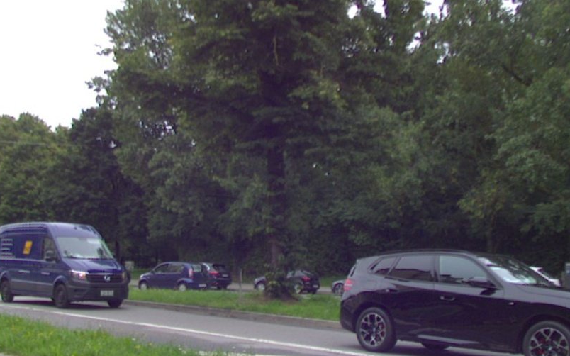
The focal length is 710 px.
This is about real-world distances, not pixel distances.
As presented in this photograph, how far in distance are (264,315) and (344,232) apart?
110 feet

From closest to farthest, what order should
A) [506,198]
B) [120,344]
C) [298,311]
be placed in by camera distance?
[120,344] < [298,311] < [506,198]

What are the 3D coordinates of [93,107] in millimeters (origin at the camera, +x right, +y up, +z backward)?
(-17361, 6204, -63060)

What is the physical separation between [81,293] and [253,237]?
31.1 metres

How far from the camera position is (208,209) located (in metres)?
60.0

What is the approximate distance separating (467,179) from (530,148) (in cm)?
1626

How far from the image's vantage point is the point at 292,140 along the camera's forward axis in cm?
1879

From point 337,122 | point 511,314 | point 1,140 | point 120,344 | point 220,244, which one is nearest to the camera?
point 120,344

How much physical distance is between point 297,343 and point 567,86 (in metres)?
27.9

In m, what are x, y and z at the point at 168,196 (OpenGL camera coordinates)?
(-8.52, -1.23, -50.83)

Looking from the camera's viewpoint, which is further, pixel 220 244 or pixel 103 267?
pixel 220 244

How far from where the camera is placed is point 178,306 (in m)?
20.3

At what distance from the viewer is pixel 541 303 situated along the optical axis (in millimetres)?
9670

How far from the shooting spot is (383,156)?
1950cm

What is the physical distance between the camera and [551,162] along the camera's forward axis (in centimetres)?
3643

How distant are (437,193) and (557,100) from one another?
13.4 m

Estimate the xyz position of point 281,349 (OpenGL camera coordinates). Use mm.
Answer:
(-57, -2611, -11012)

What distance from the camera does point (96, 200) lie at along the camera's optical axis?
194ft

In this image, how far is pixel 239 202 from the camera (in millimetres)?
48884

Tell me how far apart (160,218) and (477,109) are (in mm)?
25721

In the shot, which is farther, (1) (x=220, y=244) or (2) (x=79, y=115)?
(2) (x=79, y=115)

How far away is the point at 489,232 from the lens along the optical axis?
148 ft

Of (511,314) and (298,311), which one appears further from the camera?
(298,311)
